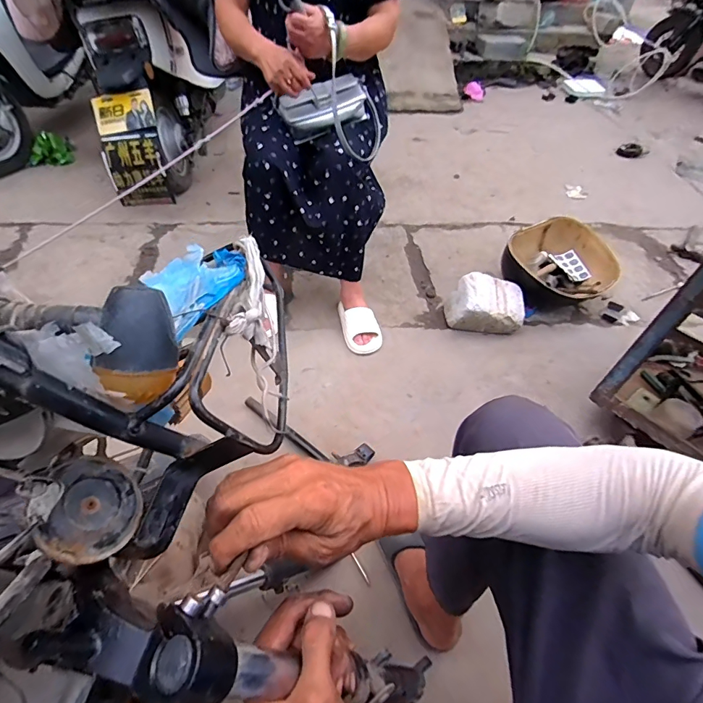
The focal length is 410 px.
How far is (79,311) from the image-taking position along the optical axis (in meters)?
0.224

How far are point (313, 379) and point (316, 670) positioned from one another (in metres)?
0.894

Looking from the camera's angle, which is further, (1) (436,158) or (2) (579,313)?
(1) (436,158)

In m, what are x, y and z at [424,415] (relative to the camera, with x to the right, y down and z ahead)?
(0.190, 0.168, 1.093)

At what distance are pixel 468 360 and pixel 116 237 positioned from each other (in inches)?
55.09

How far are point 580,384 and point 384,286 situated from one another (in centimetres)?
69.3

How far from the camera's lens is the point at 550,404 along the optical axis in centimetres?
117.2

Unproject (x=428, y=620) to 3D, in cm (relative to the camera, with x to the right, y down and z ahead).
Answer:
(12.6, 44.5, 68.8)

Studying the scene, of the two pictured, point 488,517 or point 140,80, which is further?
point 140,80

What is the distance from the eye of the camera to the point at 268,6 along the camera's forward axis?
1.008m

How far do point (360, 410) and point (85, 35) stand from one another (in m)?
1.559

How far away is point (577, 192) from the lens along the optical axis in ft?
6.594

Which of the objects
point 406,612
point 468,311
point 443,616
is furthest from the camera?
point 468,311

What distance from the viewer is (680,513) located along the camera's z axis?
12.17 inches

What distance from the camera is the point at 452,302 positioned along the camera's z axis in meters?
1.351

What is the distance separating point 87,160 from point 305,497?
7.492ft

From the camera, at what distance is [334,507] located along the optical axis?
0.926ft

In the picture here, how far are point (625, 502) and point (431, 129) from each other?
236.5cm

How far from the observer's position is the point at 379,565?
81.4cm

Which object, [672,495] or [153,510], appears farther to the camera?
[672,495]

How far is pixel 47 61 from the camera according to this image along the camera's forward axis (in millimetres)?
1718

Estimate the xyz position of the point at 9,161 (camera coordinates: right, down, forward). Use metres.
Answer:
(-1.532, -0.849, 1.787)

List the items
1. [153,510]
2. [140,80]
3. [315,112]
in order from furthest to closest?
[140,80], [315,112], [153,510]
